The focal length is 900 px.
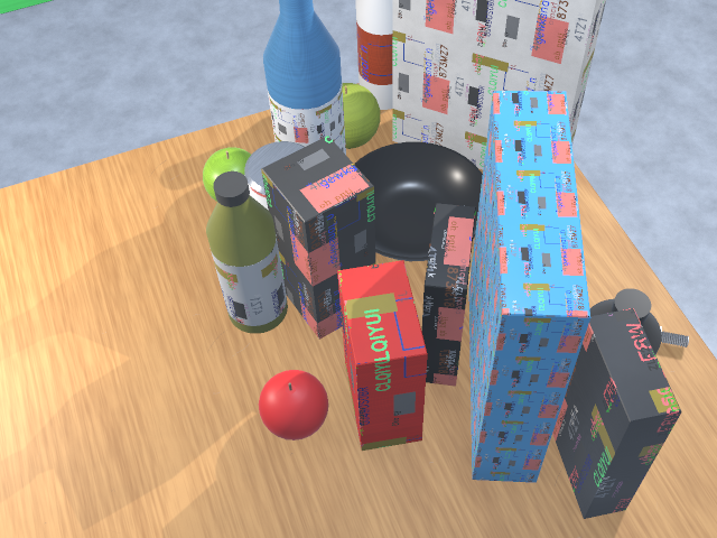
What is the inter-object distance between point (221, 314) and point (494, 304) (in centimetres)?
37.2

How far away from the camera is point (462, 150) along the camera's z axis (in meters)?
1.030

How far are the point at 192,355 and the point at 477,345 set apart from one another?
0.965ft

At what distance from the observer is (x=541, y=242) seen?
63.1 centimetres

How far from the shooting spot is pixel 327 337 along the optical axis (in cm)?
91.6

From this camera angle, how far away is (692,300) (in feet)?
5.480

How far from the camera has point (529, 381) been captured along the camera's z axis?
669 mm

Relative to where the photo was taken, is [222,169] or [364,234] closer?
[364,234]

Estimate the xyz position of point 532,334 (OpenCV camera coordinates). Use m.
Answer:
(0.118, 0.044, 0.616)

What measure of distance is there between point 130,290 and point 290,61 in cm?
30.1

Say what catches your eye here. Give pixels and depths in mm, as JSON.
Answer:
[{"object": "box", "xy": [524, 285], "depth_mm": 611}]

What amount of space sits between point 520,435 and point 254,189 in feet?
1.158

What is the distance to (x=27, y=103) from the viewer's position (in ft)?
6.662

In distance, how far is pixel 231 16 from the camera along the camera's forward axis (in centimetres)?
218.4

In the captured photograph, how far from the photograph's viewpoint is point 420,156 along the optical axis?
1.018 metres

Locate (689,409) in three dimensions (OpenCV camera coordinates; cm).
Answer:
(31.2, 13.2, 85.8)

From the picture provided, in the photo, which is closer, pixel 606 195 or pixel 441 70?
pixel 441 70
